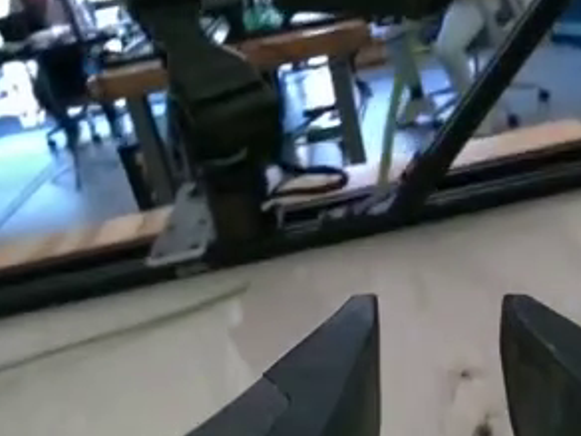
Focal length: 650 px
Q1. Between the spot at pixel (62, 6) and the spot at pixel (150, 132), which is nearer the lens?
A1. the spot at pixel (150, 132)

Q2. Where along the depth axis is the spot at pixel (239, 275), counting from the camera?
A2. approx. 0.54 metres

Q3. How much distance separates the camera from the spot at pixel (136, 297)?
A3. approx. 0.55 metres

